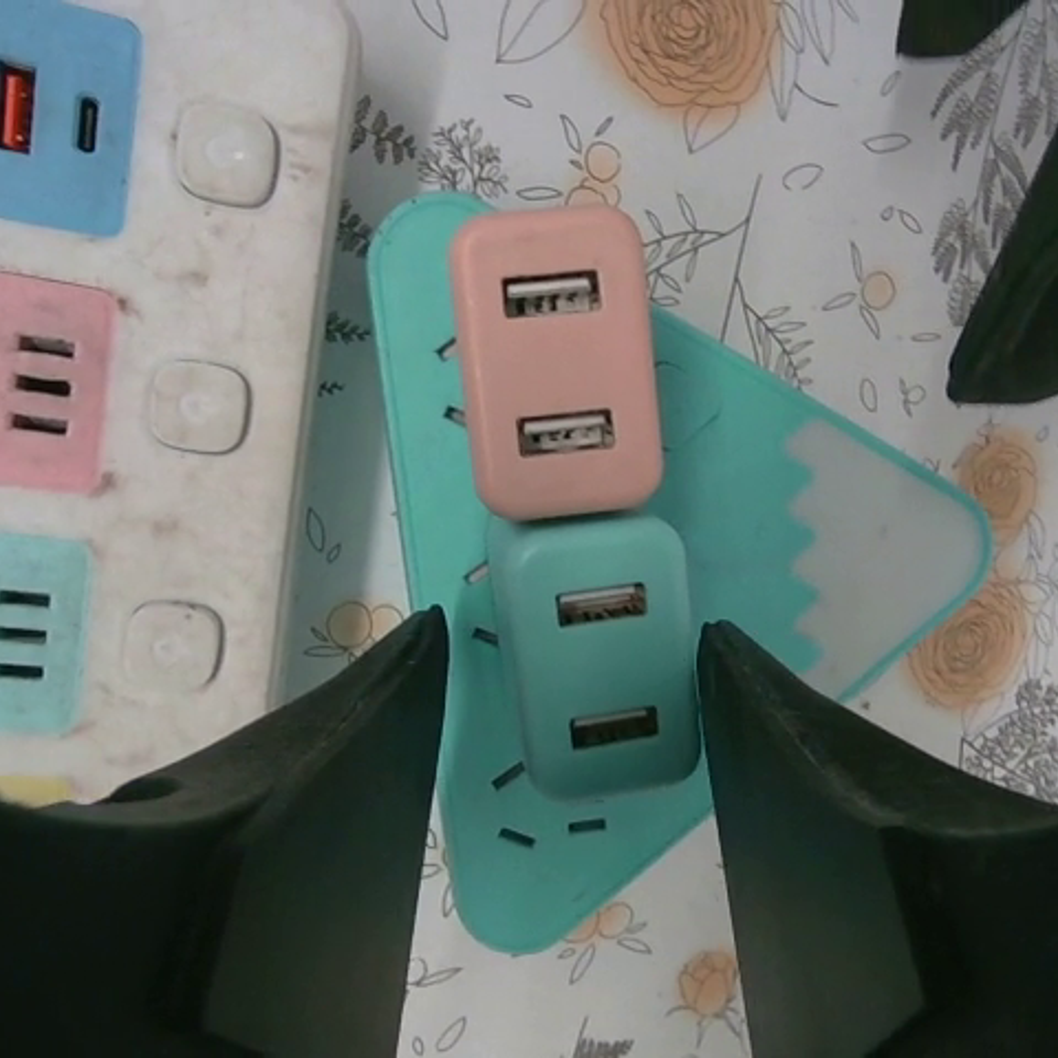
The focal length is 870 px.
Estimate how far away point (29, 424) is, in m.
0.141
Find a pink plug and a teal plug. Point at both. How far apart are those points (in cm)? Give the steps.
Pink plug: pixel (558, 364), depth ≈ 11.2 cm
Teal plug: pixel (594, 591), depth ≈ 11.9 cm
Offset in the image plane ≈ 3.0 cm
Depth offset = 11.9 - 11.2 = 0.7 cm
Distance = √(offset in the image plane² + depth offset²) = √(3.0² + 0.7²) = 3.1 cm
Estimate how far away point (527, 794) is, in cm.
17.1
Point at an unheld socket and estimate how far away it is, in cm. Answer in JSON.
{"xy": [743, 441], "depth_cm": 16.3}
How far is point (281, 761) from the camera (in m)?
0.083
